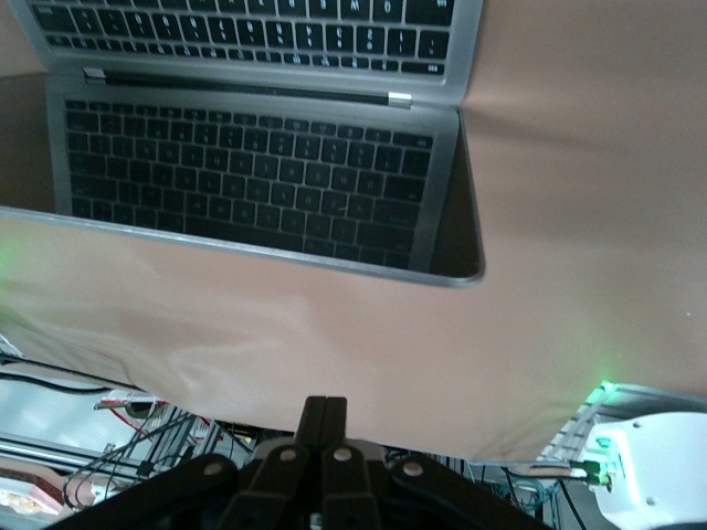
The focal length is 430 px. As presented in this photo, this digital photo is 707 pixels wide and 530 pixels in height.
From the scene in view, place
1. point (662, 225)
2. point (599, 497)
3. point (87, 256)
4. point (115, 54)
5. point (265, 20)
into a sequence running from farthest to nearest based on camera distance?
point (599, 497) → point (87, 256) → point (662, 225) → point (115, 54) → point (265, 20)

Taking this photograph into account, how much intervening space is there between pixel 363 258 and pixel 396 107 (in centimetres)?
14.5

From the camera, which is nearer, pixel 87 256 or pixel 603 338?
pixel 603 338

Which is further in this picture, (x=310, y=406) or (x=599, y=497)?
(x=599, y=497)

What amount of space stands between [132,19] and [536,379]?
1.627ft

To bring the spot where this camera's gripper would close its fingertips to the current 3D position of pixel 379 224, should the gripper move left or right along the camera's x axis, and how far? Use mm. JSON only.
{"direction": "right", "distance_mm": 21}

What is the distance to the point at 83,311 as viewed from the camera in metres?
0.553

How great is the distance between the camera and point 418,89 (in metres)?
0.273

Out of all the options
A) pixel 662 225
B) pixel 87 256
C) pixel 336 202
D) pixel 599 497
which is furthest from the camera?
pixel 599 497

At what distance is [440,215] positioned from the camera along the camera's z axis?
0.639ft

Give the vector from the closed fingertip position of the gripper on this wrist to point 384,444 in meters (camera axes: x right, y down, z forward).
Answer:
(0.056, 0.218, 0.502)

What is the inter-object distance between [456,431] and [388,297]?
0.283 m

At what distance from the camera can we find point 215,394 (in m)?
0.650

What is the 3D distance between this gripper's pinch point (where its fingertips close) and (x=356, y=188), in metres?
0.111

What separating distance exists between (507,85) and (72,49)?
0.970ft

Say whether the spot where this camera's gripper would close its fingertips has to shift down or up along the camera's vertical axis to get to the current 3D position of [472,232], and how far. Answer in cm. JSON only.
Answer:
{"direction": "up", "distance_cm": 7.4}

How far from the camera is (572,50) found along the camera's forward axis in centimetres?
24.8

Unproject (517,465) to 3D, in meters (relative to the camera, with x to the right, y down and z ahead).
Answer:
(0.242, 0.298, 0.636)

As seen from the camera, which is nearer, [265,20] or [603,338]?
[265,20]

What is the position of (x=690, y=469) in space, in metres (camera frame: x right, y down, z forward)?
(0.337, 0.205, 0.428)

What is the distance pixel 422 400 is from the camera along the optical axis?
554 millimetres

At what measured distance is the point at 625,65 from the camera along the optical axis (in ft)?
0.816

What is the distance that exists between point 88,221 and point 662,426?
1.835 ft

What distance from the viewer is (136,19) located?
10.67 inches

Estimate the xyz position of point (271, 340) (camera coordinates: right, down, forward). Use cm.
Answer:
(-10.3, 9.0, 51.9)

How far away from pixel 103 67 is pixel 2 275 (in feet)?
1.240

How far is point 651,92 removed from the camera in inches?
10.09
